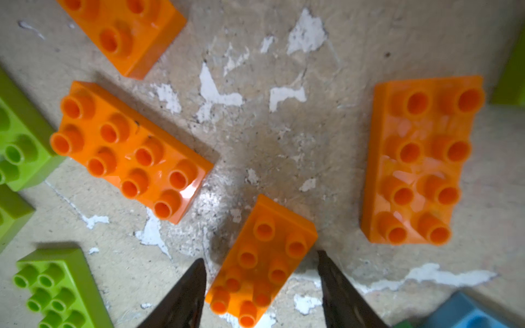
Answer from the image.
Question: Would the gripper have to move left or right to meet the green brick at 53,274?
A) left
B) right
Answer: A

